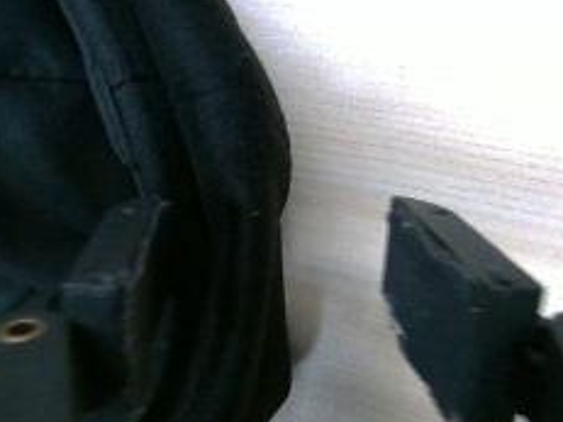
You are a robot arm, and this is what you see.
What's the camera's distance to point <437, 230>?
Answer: 9.3 centimetres
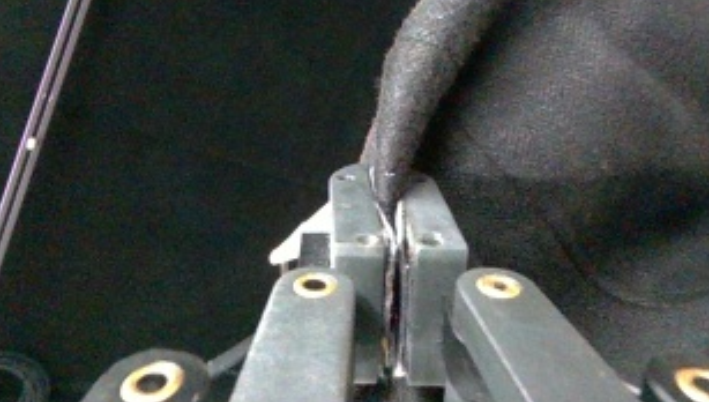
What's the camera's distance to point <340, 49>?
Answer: 134.8 centimetres
